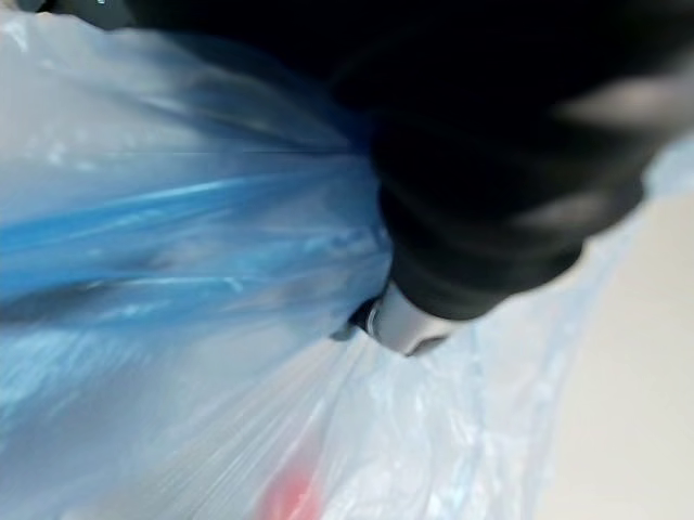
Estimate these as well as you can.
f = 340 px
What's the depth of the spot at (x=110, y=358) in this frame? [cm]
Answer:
It's about 14.8 cm away.
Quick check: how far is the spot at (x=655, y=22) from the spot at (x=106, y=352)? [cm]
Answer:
It's about 19.3 cm.
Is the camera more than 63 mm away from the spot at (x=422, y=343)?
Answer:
yes
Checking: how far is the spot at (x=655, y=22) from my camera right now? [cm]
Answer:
That's 4.7 cm.
